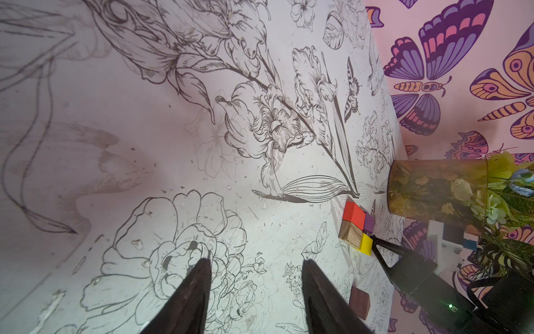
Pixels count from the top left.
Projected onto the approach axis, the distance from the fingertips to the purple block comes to 21.8 cm.
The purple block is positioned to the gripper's right.
